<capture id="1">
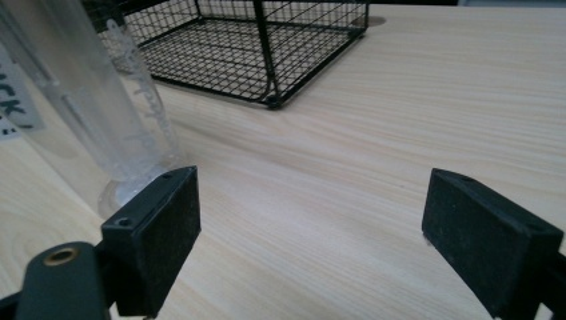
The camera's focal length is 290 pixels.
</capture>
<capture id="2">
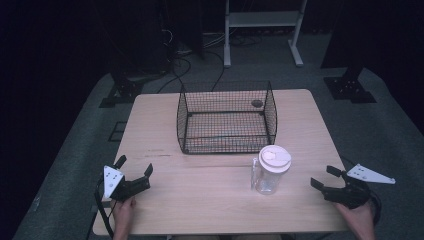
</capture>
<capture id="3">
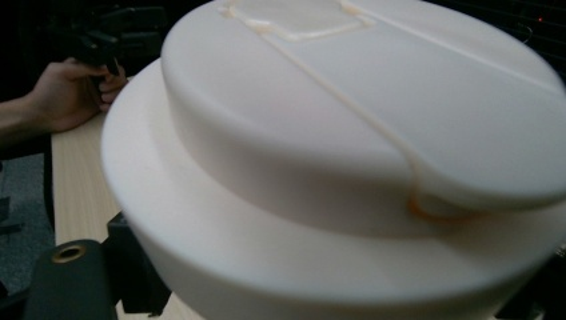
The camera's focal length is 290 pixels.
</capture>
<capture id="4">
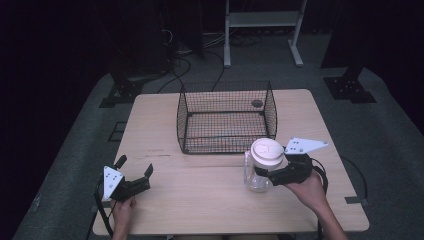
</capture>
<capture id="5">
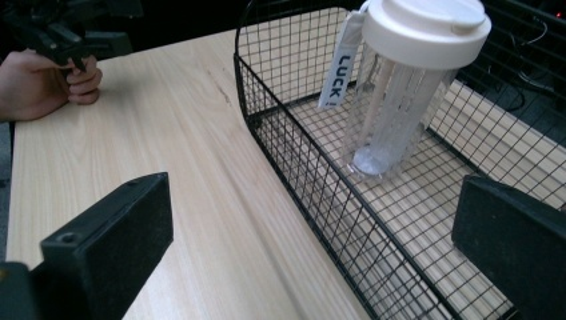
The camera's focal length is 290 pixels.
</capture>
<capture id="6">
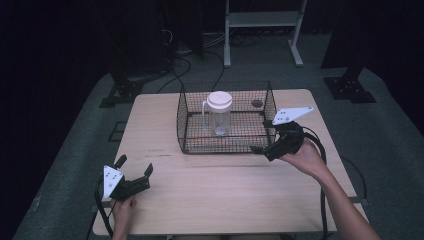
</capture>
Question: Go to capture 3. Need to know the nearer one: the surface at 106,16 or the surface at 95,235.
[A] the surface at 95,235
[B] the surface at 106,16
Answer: A

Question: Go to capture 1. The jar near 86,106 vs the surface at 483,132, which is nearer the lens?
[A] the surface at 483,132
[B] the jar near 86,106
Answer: B

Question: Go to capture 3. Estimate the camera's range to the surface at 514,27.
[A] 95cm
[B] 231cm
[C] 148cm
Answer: C

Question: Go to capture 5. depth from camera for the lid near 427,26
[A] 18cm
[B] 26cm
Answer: A

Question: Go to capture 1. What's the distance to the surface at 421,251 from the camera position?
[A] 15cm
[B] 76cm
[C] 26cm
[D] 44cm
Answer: A

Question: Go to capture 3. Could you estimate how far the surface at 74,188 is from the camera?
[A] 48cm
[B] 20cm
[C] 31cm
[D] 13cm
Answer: C

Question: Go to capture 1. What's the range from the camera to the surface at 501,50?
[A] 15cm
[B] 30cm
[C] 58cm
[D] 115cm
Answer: B

